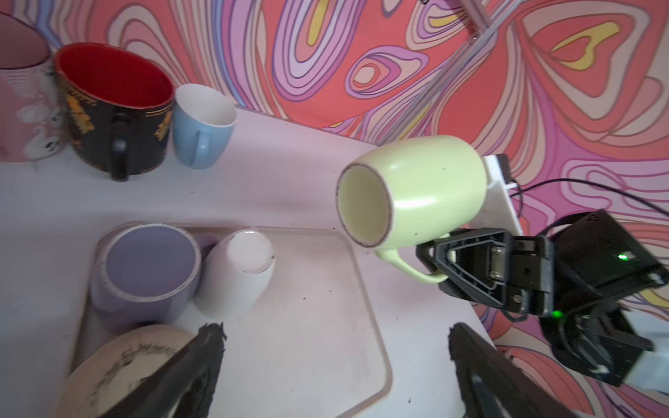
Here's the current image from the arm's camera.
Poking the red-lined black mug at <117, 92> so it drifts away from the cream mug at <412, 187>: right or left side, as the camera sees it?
right
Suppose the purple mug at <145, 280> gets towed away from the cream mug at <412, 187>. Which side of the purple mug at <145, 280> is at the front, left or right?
left
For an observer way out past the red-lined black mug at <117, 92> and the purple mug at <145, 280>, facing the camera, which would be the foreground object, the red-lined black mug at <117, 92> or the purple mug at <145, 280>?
the red-lined black mug
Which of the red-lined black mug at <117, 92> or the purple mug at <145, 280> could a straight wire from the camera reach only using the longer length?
the red-lined black mug
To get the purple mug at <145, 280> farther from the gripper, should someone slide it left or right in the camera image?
left
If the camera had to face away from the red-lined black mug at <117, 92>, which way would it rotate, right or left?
right
